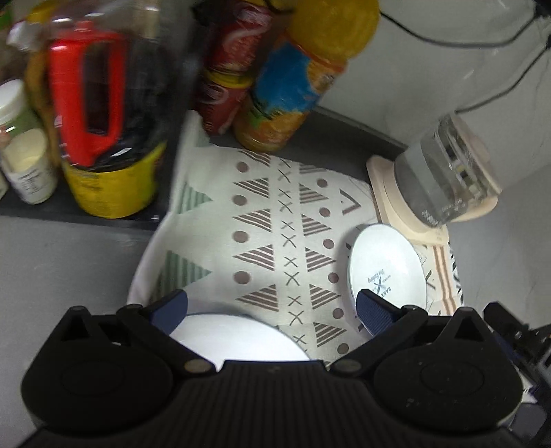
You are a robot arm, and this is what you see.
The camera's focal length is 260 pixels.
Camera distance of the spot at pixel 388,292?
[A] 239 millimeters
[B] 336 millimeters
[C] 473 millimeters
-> B
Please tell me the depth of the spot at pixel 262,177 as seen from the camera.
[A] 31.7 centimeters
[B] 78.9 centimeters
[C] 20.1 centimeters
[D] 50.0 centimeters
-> A
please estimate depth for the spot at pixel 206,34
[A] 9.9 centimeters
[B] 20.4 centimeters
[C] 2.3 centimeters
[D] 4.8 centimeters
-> A
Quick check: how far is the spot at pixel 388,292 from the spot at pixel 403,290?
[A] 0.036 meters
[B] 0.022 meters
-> A
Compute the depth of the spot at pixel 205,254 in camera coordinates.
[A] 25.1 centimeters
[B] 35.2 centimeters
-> A
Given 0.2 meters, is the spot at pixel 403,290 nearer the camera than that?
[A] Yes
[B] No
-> B
